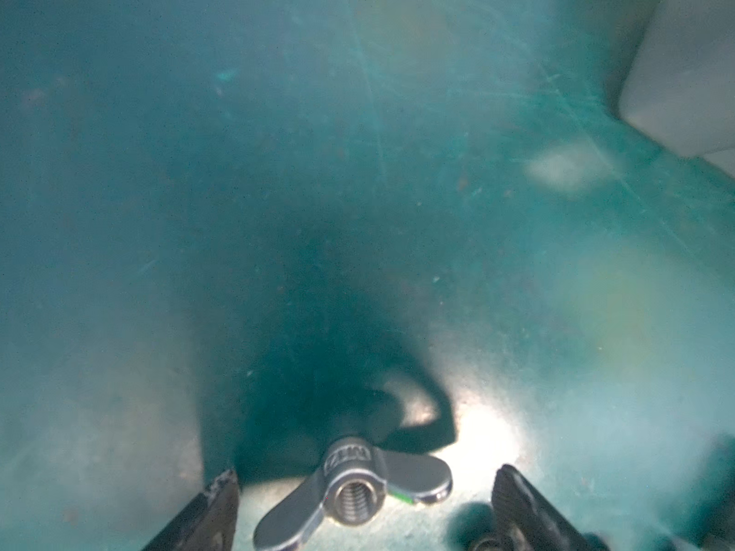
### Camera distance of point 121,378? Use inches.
3.4 inches.

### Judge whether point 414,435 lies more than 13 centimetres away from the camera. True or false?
False.

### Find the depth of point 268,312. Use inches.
3.5 inches.

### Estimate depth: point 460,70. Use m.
0.092 metres.

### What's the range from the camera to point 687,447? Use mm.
120 millimetres.

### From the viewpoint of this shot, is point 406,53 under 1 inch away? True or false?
False.

